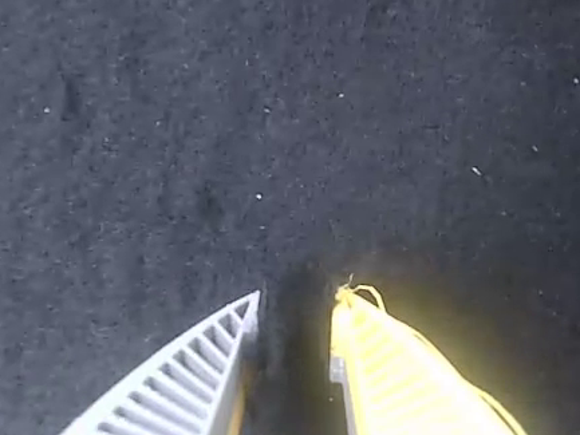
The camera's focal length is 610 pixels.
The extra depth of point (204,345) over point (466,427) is 2cm.
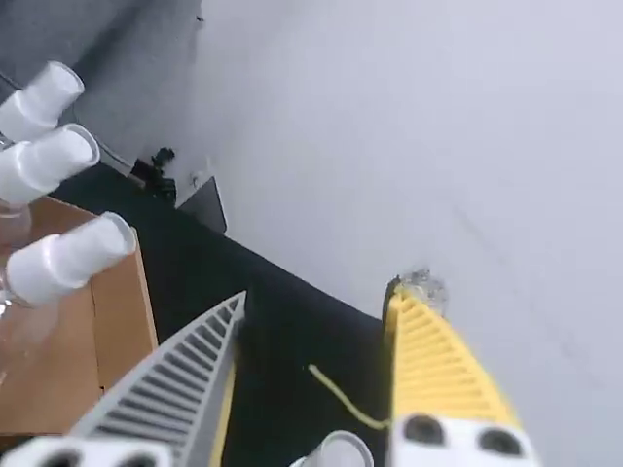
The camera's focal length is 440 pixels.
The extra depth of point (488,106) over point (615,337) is 20cm.
